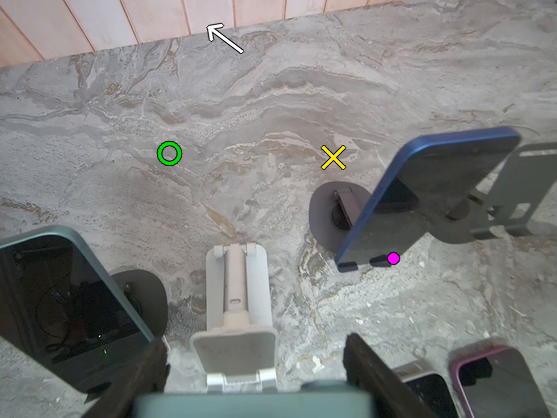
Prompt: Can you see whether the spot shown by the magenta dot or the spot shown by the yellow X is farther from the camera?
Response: the spot shown by the yellow X

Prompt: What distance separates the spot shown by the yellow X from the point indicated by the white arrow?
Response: 26.4 cm

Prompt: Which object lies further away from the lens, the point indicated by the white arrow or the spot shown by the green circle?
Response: the point indicated by the white arrow

